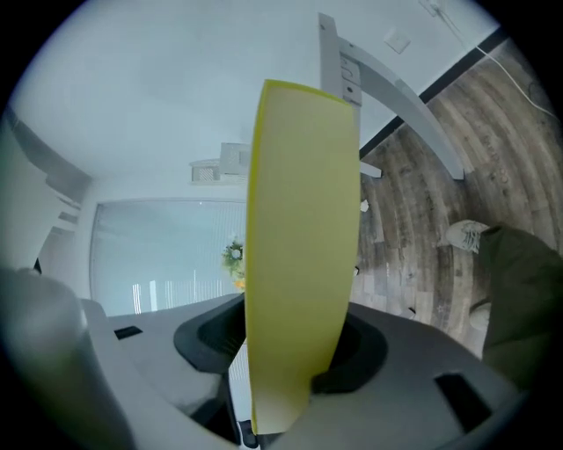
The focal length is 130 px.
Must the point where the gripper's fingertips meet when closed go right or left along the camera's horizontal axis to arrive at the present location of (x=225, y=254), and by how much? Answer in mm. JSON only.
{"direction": "left", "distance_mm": 265}

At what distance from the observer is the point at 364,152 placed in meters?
0.787

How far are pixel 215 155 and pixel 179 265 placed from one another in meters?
0.851

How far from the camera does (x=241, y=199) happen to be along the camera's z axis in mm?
987

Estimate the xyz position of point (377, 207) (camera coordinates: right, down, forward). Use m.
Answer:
(0.631, -0.121, 0.759)

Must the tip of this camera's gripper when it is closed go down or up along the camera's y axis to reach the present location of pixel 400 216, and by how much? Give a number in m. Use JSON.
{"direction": "up", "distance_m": 0.107}

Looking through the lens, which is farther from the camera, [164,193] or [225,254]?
[164,193]

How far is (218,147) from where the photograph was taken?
0.777 meters

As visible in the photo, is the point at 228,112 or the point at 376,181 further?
the point at 376,181

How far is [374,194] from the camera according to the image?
78.2 centimetres

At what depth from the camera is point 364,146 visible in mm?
732

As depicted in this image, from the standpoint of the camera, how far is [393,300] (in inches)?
23.14

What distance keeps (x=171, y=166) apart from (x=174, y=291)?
3.310 feet

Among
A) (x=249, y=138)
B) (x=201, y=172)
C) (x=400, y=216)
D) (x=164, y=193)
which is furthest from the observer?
(x=164, y=193)

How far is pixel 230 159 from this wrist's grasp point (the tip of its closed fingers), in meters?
0.321

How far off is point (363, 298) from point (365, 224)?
0.545 meters

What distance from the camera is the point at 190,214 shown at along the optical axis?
889 millimetres

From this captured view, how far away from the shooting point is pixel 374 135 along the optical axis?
0.633m

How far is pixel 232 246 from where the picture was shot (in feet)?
1.918

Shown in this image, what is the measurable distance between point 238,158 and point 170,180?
99.6 centimetres

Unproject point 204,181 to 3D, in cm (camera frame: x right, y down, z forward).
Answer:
(-33.1, -19.1, 50.4)

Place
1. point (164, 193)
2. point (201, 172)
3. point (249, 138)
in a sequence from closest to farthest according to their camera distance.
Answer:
point (201, 172)
point (249, 138)
point (164, 193)

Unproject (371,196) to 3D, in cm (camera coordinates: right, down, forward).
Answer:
(62.0, -20.7, 80.5)

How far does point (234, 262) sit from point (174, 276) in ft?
2.016

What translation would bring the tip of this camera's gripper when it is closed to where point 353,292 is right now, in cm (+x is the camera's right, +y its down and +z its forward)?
(57.8, 47.8, 82.0)

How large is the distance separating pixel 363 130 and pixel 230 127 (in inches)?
31.10
